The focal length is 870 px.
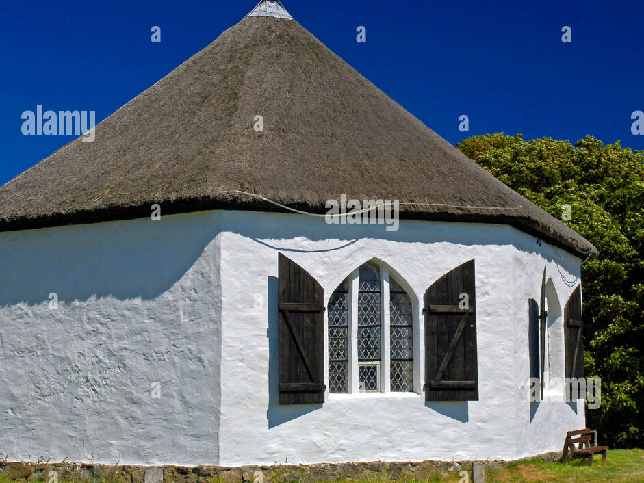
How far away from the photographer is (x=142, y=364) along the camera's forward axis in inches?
455

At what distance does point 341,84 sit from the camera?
14.7 meters

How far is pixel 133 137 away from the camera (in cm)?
1369

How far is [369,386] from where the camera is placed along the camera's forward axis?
39.6 feet

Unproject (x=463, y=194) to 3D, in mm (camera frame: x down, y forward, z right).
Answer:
(-680, 12523, 2053)

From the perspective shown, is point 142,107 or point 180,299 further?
point 142,107

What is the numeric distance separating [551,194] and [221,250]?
50.7 ft

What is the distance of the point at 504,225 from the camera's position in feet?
41.8

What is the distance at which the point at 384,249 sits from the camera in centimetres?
1203

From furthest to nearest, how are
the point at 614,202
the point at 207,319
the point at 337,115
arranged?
the point at 614,202 → the point at 337,115 → the point at 207,319

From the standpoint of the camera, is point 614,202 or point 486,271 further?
point 614,202

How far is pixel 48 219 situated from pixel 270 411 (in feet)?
13.6

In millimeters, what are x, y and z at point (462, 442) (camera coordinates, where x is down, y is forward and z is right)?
(2802, 12043, 1966)

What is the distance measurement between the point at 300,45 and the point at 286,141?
3.20 metres

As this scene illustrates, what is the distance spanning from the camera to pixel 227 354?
11147 millimetres

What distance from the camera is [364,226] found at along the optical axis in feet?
39.4

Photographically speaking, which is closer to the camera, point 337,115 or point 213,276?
point 213,276

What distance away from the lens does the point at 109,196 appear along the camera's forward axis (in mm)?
11953

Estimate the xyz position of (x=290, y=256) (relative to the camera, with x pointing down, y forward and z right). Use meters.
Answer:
(0.20, 11.61, -0.42)

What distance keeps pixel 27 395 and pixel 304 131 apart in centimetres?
543

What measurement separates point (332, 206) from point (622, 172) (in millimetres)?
15547

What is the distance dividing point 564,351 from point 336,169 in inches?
217

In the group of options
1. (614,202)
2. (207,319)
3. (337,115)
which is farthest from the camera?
(614,202)
